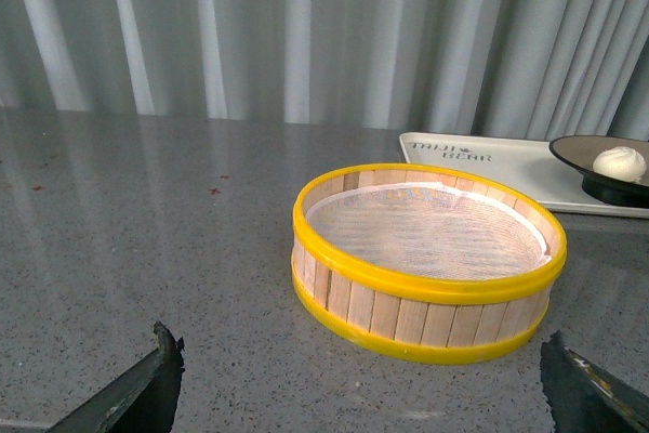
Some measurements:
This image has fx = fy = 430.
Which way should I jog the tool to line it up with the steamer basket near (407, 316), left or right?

Right

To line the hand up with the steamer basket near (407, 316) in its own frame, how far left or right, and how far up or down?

Right by 5.0 cm and down by 10.1 cm

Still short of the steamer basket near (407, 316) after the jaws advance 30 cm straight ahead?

No

